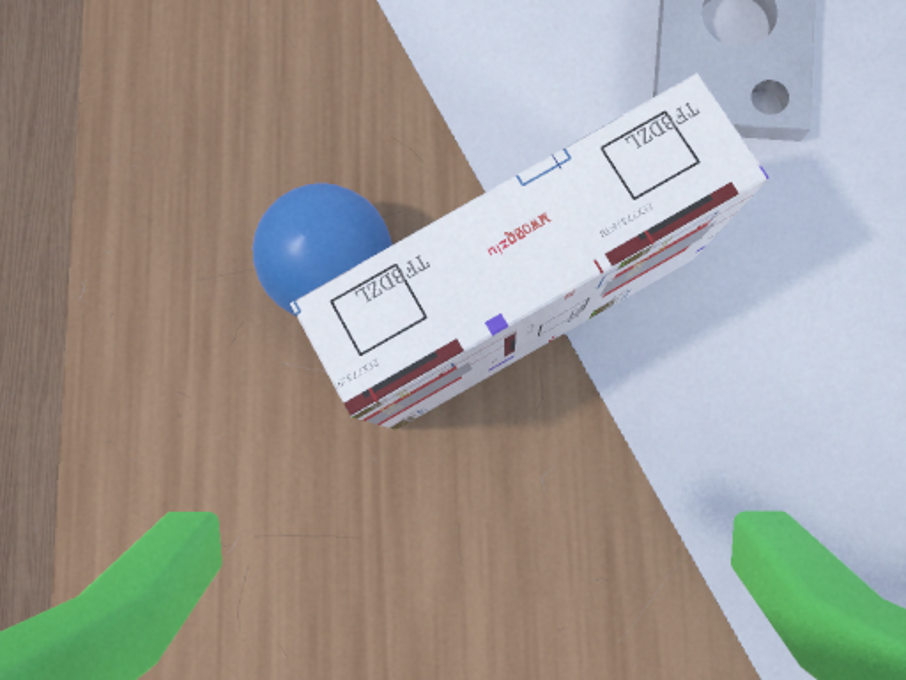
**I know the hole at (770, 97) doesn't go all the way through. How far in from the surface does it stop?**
1.0 centimeters

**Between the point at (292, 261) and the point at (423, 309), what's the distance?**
7.7 centimeters

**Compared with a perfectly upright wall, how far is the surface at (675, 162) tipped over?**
90°

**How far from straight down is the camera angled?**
10°

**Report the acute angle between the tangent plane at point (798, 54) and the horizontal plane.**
0°

